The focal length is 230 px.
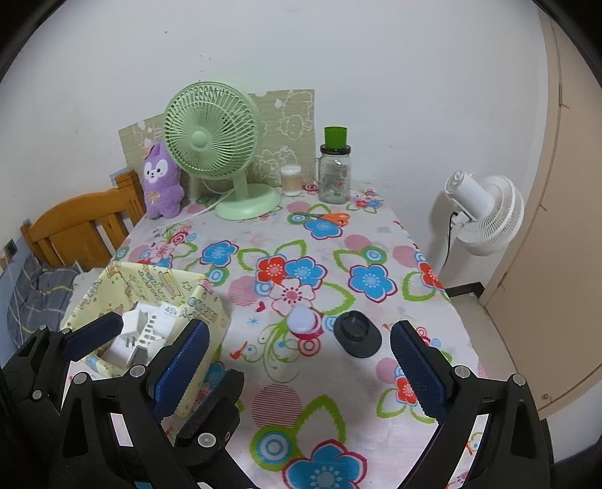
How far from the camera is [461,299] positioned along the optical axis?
114.6cm

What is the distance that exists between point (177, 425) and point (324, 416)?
0.174 m

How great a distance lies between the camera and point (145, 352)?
0.241m

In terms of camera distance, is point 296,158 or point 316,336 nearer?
point 316,336

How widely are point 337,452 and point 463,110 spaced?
90.3 centimetres

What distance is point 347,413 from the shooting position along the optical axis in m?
0.211

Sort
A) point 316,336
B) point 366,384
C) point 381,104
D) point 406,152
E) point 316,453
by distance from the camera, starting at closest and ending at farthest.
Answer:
point 316,453, point 366,384, point 316,336, point 381,104, point 406,152

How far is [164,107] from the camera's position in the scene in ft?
1.519

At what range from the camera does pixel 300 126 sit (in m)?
0.557

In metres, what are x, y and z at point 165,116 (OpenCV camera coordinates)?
(-0.270, -0.286, 0.345)

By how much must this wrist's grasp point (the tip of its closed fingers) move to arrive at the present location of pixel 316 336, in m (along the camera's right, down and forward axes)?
(0.022, 0.067, 0.163)

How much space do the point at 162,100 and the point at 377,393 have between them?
0.789m

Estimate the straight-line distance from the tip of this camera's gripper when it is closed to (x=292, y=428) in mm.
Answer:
166

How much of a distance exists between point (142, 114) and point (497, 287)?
1764 mm

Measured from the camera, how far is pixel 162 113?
474 mm

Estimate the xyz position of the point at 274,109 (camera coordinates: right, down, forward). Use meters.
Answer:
(-0.065, -0.391, 0.519)

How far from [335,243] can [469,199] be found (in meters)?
0.462

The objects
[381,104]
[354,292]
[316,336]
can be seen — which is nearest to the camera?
[316,336]

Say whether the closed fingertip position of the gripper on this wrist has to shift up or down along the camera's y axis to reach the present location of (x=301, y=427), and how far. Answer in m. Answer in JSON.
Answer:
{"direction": "down", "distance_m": 0.147}

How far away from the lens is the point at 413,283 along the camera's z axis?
35.1 centimetres

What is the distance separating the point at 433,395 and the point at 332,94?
0.653 m

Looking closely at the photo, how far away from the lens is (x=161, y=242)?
0.471 metres

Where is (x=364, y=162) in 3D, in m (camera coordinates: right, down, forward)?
(0.196, -0.285, 0.633)

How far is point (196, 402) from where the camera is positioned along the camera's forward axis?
0.220m

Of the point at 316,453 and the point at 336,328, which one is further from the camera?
the point at 336,328

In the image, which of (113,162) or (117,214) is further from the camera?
(117,214)

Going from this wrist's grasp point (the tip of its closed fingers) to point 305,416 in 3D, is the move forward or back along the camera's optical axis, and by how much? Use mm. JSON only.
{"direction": "forward", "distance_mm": 83}
